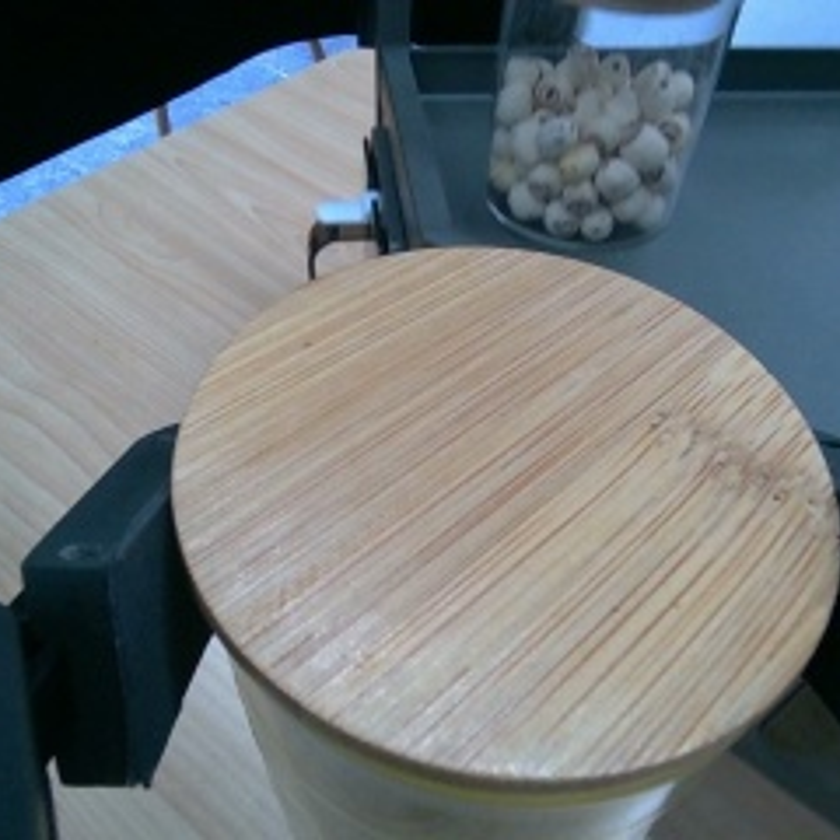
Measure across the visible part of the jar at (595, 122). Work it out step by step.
Physical size ≈ 5.9 cm
Opposite edges: (495, 122), (701, 122)
Apparent size = 701 - 495 = 206 px
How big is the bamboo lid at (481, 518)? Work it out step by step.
Physical size ≈ 5.4 cm
Opposite edges: (176, 518), (838, 518)
Apparent size = 838 - 176 = 662 px
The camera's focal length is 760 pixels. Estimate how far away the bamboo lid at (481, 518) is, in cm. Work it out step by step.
Depth = focal length × physical size / apparent size = 760 × 5.4 / 662 = 6.2 cm
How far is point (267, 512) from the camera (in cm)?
6.0
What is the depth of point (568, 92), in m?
0.203
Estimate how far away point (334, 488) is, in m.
0.062
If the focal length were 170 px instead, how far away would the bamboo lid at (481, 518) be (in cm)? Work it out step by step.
Depth = focal length × physical size / apparent size = 170 × 5.4 / 662 = 1.4 cm
